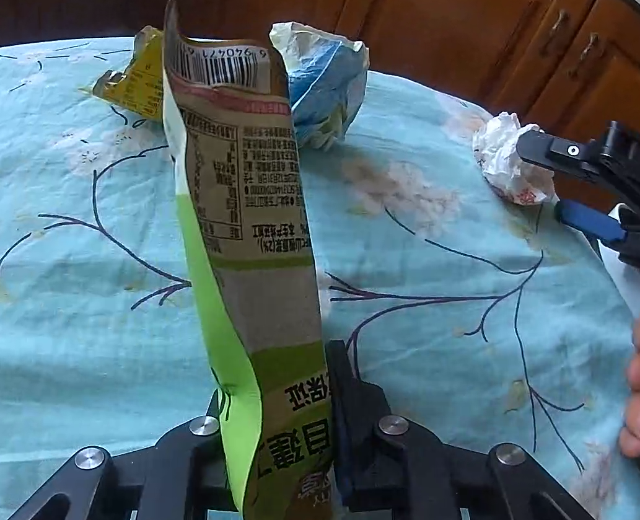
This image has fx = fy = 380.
(1) Please report how much more distance separates the camera from the spot at pixel (129, 383) than from the spot at pixel (267, 161). Reply in plain English.
Solution: Around 4.1 cm, I think.
(2) Give an estimate of the distance between the spot at pixel (344, 90) and the spot at pixel (320, 389). Reply in plain English.
Solution: About 16.5 cm, straight-line.
(3) Quick sanity check: the spot at pixel (320, 389) more than 3 cm out from the camera? True or false?
Solution: true
(4) distance camera the spot at pixel (152, 377)
Reply in plain English.
Solution: I'd estimate 11.9 cm.
(5) How far into the scene is the spot at pixel (113, 178), counting from the camera? Reply in plain English.
Solution: 16.4 cm, roughly.
(6) Give me the depth of the spot at pixel (28, 123). Reply in plain English.
Solution: Roughly 16.7 cm from the viewpoint.
(7) What's the camera depth reading for the spot at pixel (344, 90)? Reply in plain English.
Solution: 19.2 cm or so.
